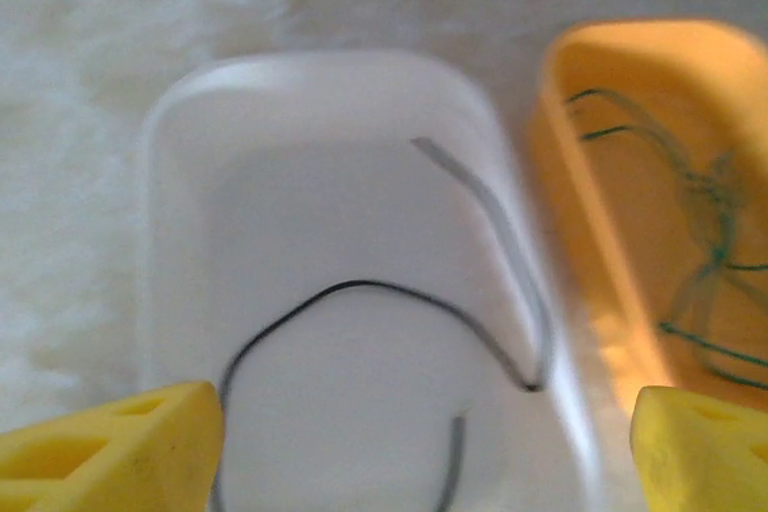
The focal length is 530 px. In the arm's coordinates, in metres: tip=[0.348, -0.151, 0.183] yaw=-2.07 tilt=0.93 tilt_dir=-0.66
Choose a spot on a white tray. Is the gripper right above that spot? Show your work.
White tray: pixel (271, 93)
Spot straight below the gripper: (346, 454)
Offset right in the picture ≈ -0.052 m
Offset up in the picture ≈ 0.163 m
Picture right, in the arm's axes = (cos(yaw), sin(yaw)) = (cos(-2.07), sin(-2.07)) = (-0.479, -0.878)
Picture up, in the arm's axes = (-sin(yaw), cos(yaw)) = (0.878, -0.479)
Move = offset right · picture right + offset up · picture up = -0.052 · (-0.479, -0.878) + 0.163 · (0.878, -0.479) = (0.168, -0.032) m
Goal = tip + move = (0.348, -0.151) + (0.168, -0.032) = (0.516, -0.183) m
Length of the move = √(0.168² + (-0.032)²) = 0.171 m
Lined up (within 0.02 m)? 0.171 ≥ 0.02, so no
